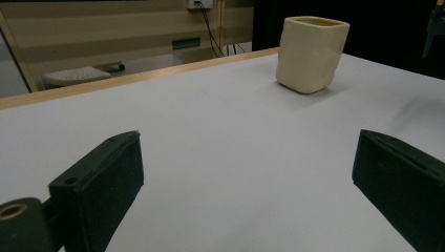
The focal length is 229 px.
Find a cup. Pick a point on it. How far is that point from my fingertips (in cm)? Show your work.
Where the fingertips would meet: at (242, 141), depth ≈ 11.4 cm
Cup: at (312, 53), depth ≈ 33.7 cm
Forward = object depth - fingertip depth = 33.7 - 11.4 = 22.3 cm
Right of the fingertips ≈ 12.3 cm
Down from the fingertips ≈ -11.4 cm
Distance = √(forward² + right² + down²) = √(22.3² + 12.3² + (-11.4)²) = 27.9 cm
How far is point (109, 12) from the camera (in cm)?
119.6
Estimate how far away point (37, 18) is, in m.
1.05
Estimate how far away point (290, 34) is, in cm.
34.8
